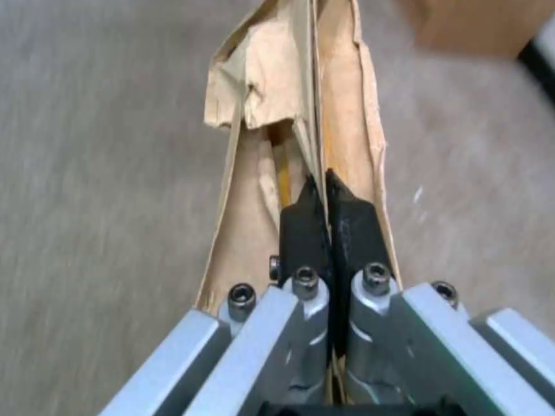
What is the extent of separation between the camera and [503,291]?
0.387 metres

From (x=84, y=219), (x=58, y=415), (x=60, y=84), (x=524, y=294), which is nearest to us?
(x=58, y=415)

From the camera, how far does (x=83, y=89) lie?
34.6cm

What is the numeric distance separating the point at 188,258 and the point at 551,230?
52.4 cm

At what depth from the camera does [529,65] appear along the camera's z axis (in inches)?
26.62

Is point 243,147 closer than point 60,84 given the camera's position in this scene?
Yes

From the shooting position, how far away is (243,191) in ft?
0.525

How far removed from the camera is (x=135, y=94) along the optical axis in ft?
1.184

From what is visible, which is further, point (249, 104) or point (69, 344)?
point (69, 344)

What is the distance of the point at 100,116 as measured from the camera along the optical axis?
0.338 meters

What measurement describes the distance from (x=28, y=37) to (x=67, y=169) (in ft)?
0.469

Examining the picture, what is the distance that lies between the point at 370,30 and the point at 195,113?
13.98 inches

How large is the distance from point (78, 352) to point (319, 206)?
0.230 m

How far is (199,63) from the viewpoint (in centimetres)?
40.5

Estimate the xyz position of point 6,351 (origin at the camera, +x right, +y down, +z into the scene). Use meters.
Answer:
(-0.198, 0.079, 0.241)

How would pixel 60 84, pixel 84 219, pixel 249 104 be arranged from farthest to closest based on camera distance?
pixel 60 84, pixel 84 219, pixel 249 104

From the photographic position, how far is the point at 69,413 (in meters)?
0.236

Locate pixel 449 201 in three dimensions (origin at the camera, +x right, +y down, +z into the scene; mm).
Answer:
(238, -7, 426)

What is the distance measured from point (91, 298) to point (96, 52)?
0.224 m

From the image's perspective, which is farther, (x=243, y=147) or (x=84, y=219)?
(x=84, y=219)

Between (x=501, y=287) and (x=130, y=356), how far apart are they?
0.422m

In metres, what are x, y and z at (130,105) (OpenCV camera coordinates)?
(-0.162, -0.086, 0.353)

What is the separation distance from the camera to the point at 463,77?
1.878ft
